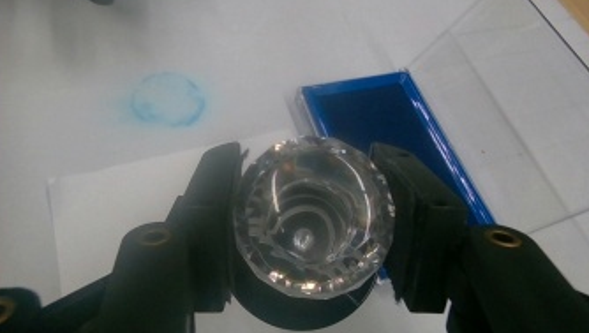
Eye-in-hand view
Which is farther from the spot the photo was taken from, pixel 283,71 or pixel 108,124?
Pixel 283,71

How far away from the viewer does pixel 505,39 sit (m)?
0.244 m

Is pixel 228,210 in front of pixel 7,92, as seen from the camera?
Yes

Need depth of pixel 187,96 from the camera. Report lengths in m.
0.258 m

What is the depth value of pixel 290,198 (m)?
0.086 m

